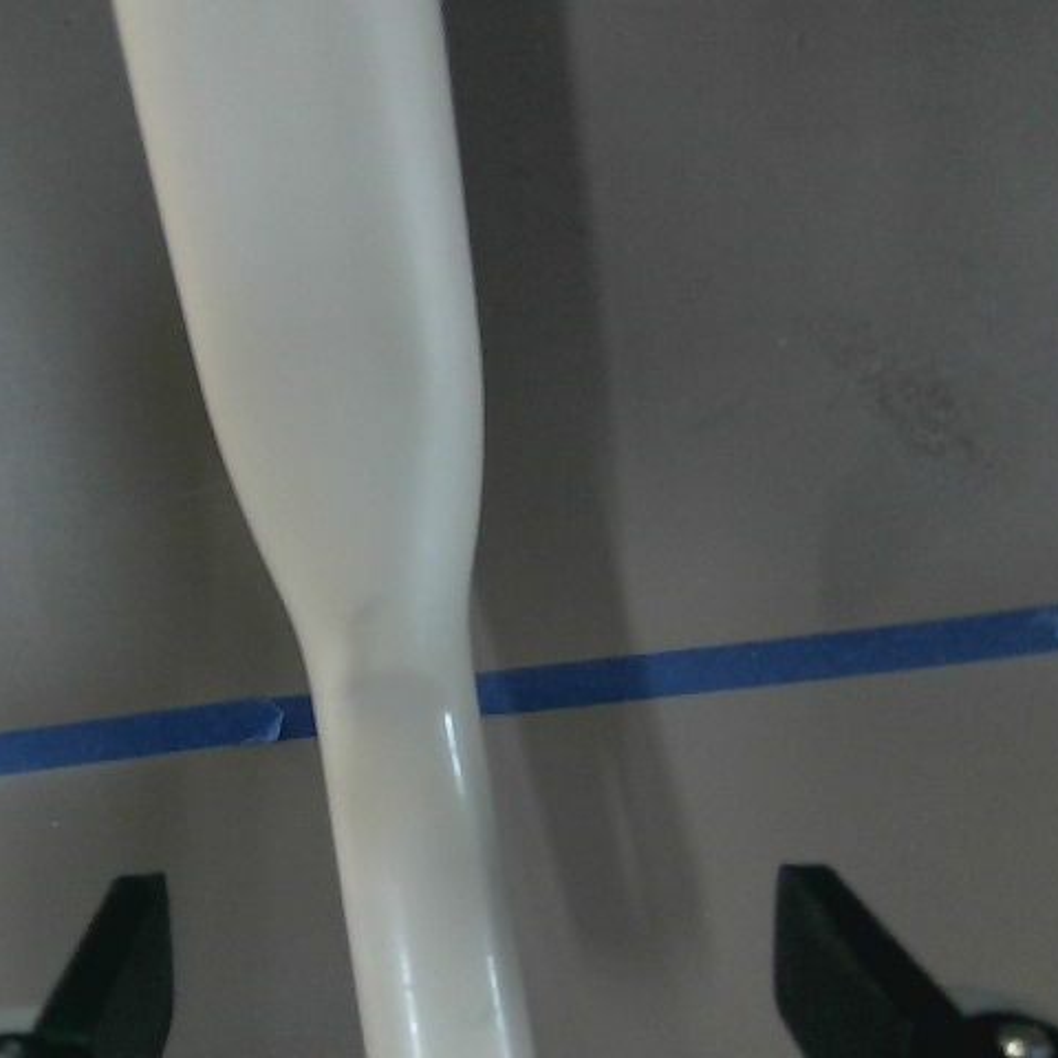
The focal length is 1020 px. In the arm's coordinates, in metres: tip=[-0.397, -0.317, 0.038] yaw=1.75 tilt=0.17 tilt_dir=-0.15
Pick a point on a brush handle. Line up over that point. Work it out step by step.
Brush handle: pixel (296, 115)
Where the gripper would land: (466, 899)
Gap right in the image ≈ -0.021 m
Gap up in the image ≈ 0.115 m
Image right, in the arm's axes = (cos(yaw), sin(yaw)) = (cos(1.75), sin(1.75)) = (-0.178, 0.984)
Image up, in the arm's axes = (-sin(yaw), cos(yaw)) = (-0.984, -0.178)
Move = gap right × image right + gap up × image up = -0.021 × (-0.178, 0.984) + 0.115 × (-0.984, -0.178) = (-0.109, -0.041) m
New position = tip + move = (-0.397, -0.317) + (-0.109, -0.041) = (-0.506, -0.358) m
Distance to move = √((-0.109)² + (-0.041)²) = 0.116 m
Lined up to begin with (within 0.02 m)? 0.116 ≥ 0.02, so no
